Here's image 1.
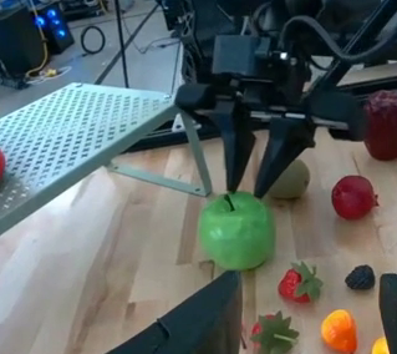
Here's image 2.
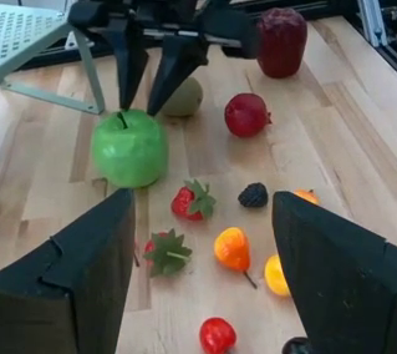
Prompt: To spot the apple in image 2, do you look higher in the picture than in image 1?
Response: yes

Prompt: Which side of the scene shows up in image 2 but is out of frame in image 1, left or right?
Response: right

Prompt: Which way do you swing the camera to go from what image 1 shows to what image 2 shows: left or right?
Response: right

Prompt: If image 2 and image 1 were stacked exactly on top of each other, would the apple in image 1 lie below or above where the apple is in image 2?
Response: below

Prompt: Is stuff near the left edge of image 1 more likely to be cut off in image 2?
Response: yes

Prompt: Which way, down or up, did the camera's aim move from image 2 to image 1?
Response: up

